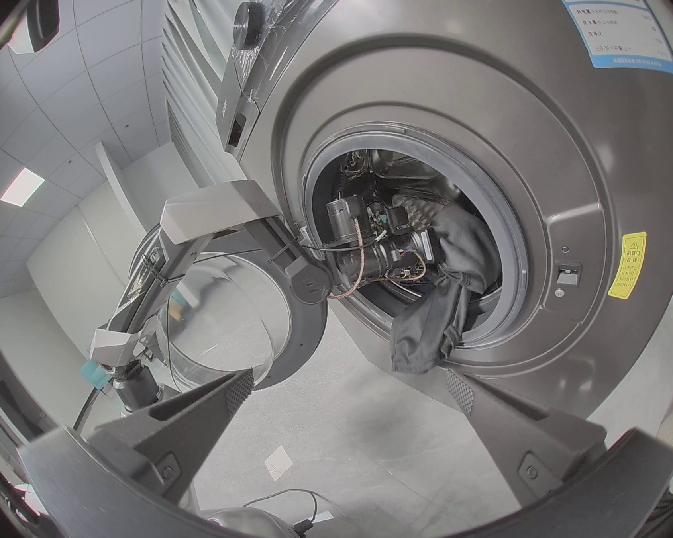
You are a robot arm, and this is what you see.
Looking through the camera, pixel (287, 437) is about 57.3 cm away.
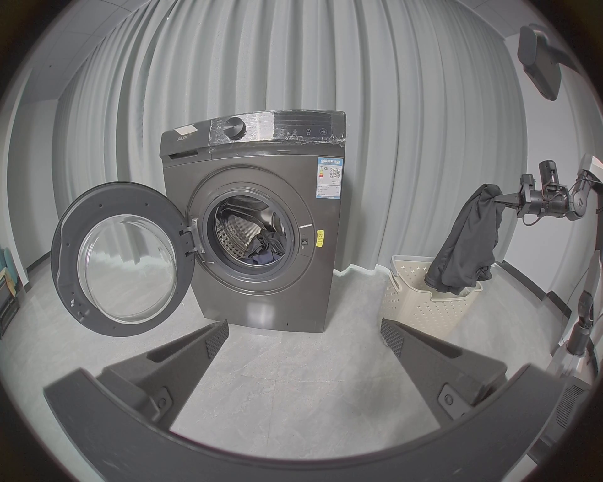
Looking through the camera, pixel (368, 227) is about 108.4 cm away.
